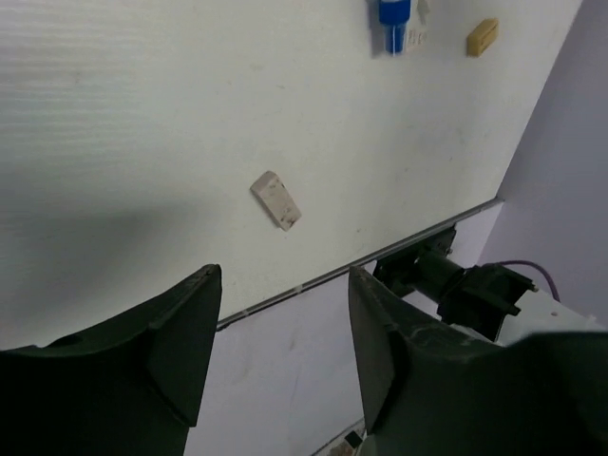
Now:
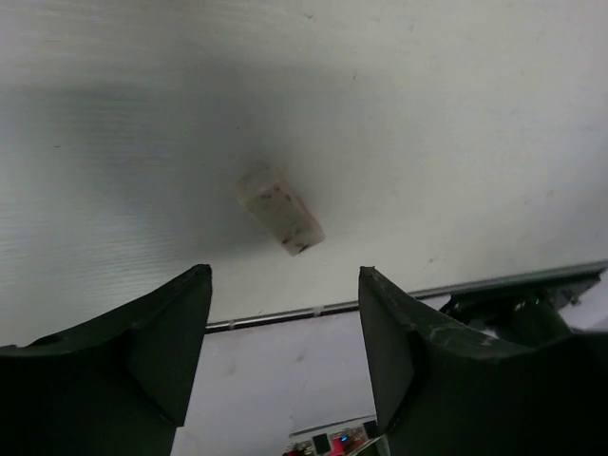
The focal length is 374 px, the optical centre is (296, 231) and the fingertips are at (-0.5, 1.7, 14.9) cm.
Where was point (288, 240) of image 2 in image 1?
[283, 218]
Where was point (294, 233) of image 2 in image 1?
[286, 212]
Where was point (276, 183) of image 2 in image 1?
[276, 177]
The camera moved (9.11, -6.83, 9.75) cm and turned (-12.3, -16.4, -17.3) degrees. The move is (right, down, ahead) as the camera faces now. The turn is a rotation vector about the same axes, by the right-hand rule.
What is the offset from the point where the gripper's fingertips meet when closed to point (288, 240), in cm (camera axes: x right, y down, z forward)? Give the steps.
Match in image 1: (283, 218)
Lens distortion: small
With the camera's turn undone = (283, 218) rotated by (12.3, 16.4, 17.3) degrees = (410, 148)
Disparity in x = 410 - 288 = 122 px
Pixels from centre = 410 - 296 = 114 px
Depth = (focal length · move right - pixels from centre · move ahead) / disparity = (374 · 9.11 - 114 · 9.75) / 122 = (3407.14 - 1111.5) / 122 = 2295.64 / 122 = 18.8 cm
Right of the camera = (x - centre x) · depth / focal length = (288 - 296) · 18.8 / 374 = -0.4 cm
Down from the camera = (y - centre y) · depth / focal length = (240 - 231) · 18.8 / 374 = 0.5 cm
Offset = (right, down, depth) - fingertips = (-0.4, 0.5, 18.8) - (-0.5, 1.7, 14.9) = (0.1, -1.2, 3.9) cm
Between the fingers? no
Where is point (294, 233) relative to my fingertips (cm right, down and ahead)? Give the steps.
Match in image 1: (286, 212)
Lens distortion: small
With the camera's turn undone = (286, 212) rotated by (12.3, 16.4, 17.3) degrees = (415, 142)
Disparity in x = 415 - 294 = 121 px
Pixels from centre = 415 - 296 = 119 px
Depth = (focal length · move right - pixels from centre · move ahead) / disparity = (374 · 9.11 - 119 · 9.75) / 121 = (3407.14 - 1160.25) / 121 = 2246.89 / 121 = 18.6 cm
Right of the camera = (x - centre x) · depth / focal length = (294 - 296) · 18.6 / 374 = -0.1 cm
Down from the camera = (y - centre y) · depth / focal length = (233 - 231) · 18.6 / 374 = 0.1 cm
Offset = (right, down, depth) - fingertips = (-0.1, 0.1, 18.6) - (-0.5, 1.7, 14.9) = (0.4, -1.6, 3.7) cm
Between the fingers? no
